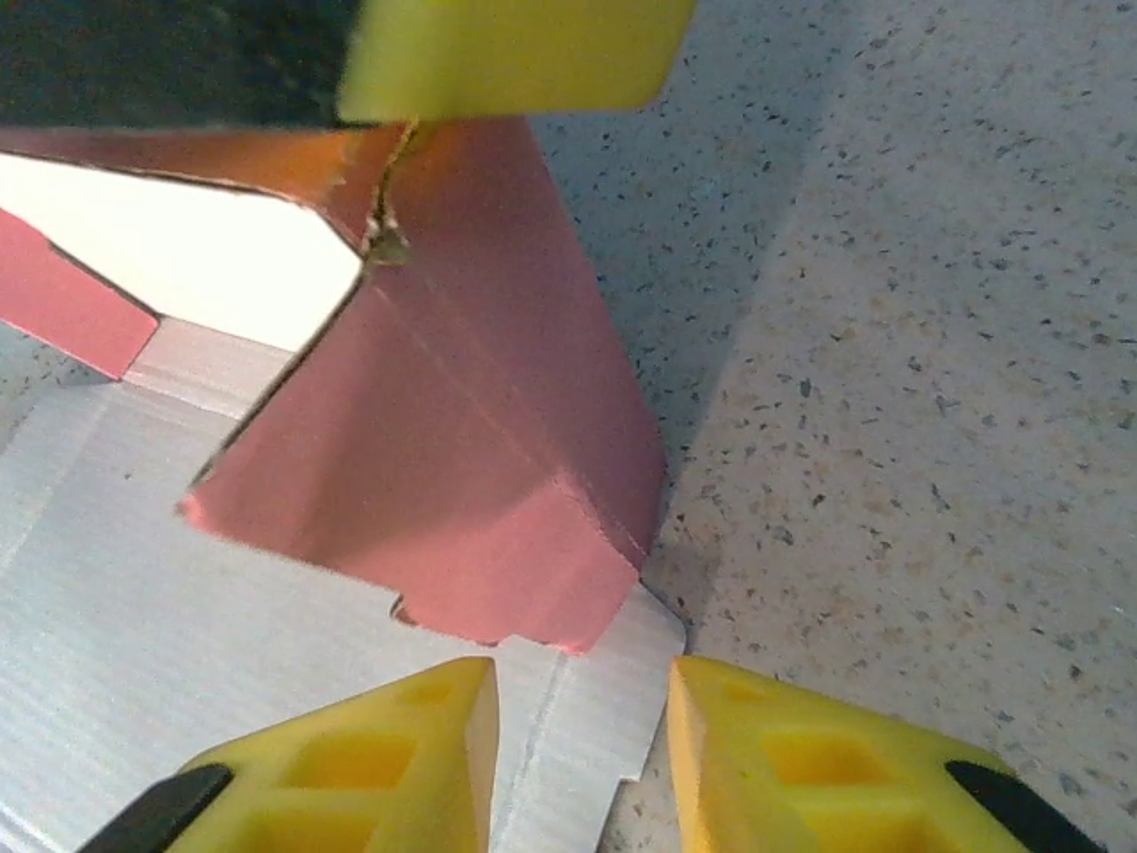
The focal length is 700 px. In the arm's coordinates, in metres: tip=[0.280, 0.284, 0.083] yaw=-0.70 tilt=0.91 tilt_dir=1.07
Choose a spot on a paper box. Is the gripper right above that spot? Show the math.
Paper box: pixel (452, 448)
Spot straight below the gripper: (659, 716)
Error right in the image ≈ -0.009 m
Error up in the image ≈ 0.025 m
Image right, in the arm's axes = (cos(yaw), sin(yaw)) = (cos(-0.70), sin(-0.70)) = (0.765, -0.644)
Image up, in the arm's axes = (-sin(yaw), cos(yaw)) = (0.644, 0.765)
Move = error right · image right + error up · image up = -0.009 · (0.765, -0.644) + 0.025 · (0.644, 0.765) = (0.009, 0.025) m
New position = tip + move = (0.280, 0.284) + (0.009, 0.025) = (0.289, 0.309) m
Distance to move = √(0.009² + 0.025²) = 0.027 m
Lined up (within 0.02 m)? 0.027 ≥ 0.02, so no
